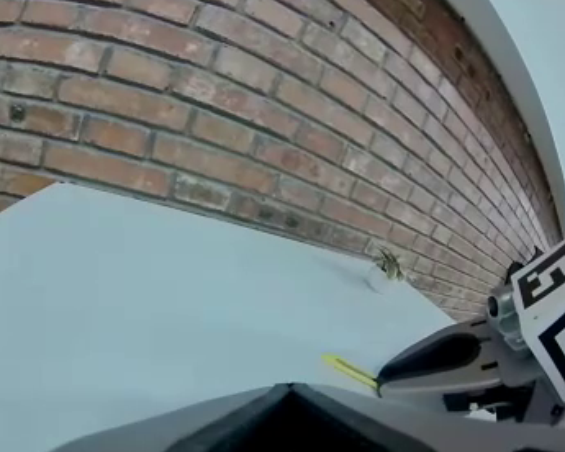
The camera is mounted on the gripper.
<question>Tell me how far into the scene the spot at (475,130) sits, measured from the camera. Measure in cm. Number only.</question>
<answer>61.8</answer>
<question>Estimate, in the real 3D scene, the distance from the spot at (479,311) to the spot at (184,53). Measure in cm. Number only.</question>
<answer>165.4</answer>
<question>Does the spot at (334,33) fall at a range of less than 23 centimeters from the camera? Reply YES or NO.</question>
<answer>NO</answer>
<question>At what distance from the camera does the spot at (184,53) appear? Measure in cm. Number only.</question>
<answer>35.4</answer>
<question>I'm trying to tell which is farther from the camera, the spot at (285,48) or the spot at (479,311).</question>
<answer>spot at (479,311)</answer>
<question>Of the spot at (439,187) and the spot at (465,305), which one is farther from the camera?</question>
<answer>spot at (465,305)</answer>
